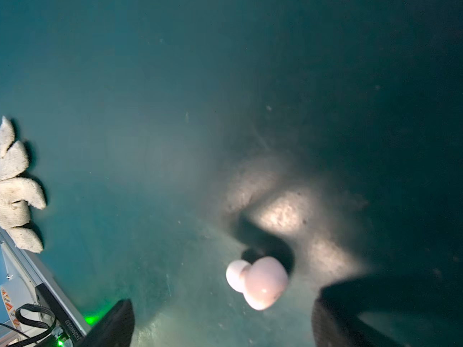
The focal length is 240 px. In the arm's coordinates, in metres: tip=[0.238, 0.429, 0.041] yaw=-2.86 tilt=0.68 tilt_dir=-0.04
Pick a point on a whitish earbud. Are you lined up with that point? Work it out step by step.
Whitish earbud: pixel (260, 279)
Where the gripper would land, going straight down: (240, 284)
Error right in the image ≈ 0.011 m
Error up in the image ≈ 0.010 m
Image right, in the arm's axes = (cos(yaw), sin(yaw)) = (cos(-2.86), sin(-2.86)) = (-0.961, -0.278)
Image up, in the arm's axes = (-sin(yaw), cos(yaw)) = (0.278, -0.961)
Move = error right · image right + error up · image up = 0.011 · (-0.961, -0.278) + 0.010 · (0.278, -0.961) = (-0.008, -0.013) m
Goal = tip + move = (0.238, 0.429) + (-0.008, -0.013) = (0.230, 0.416) m
Length of the move = √((-0.008)² + (-0.013)²) = 0.015 m
Lined up (within 0.02 m)? 0.015 < 0.02, so yes
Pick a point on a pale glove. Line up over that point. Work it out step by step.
Pale glove: pixel (11, 192)
Where the gripper would land, going straight down: (240, 284)
Error right in the image ≈ -0.313 m
Error up in the image ≈ -0.025 m (measured in the arm's xy plane; from this camera angle, the point appears above the landing spot)
Image right, in the arm's axes = (cos(yaw), sin(yaw)) = (cos(-2.86), sin(-2.86)) = (-0.961, -0.278)
Image up, in the arm's axes = (-sin(yaw), cos(yaw)) = (0.278, -0.961)
Move = error right · image right + error up · image up = -0.313 · (-0.961, -0.278) + (-0.025) · (0.278, -0.961) = (0.294, 0.111) m
Goal = tip + move = (0.238, 0.429) + (0.294, 0.111) = (0.532, 0.540) m
Length of the move = √(0.294² + 0.111²) = 0.314 m
Lined up before moving (within 0.02 m)? 0.314 ≥ 0.02, so no
